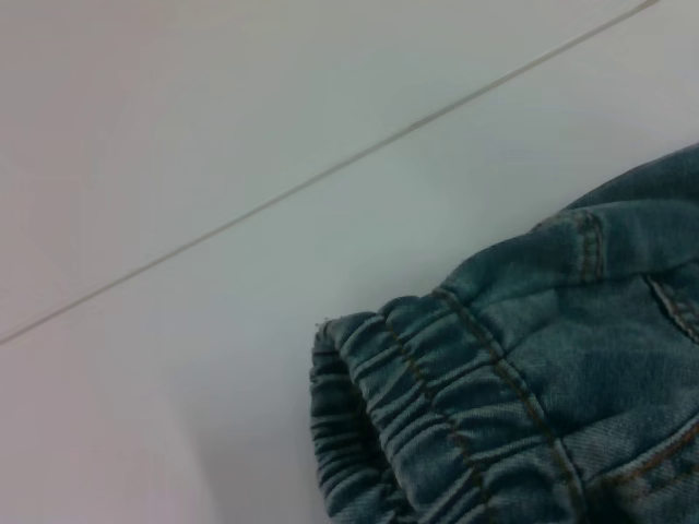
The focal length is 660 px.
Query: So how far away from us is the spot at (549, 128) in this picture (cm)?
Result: 32
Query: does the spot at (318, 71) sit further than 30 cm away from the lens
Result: yes
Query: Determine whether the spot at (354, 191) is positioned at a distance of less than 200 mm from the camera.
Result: no
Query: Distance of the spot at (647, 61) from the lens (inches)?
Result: 13
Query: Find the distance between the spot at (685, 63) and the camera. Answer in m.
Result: 0.33
